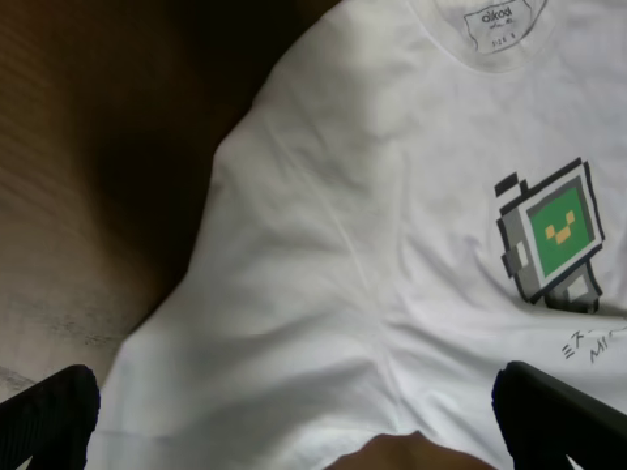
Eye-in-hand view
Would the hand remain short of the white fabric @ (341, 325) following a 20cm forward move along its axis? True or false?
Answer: false
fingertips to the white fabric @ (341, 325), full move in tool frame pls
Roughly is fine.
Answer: Measured from the fingertips in the end effector's frame, the white fabric @ (341, 325) lies 1in right, 4in down and 5in forward.
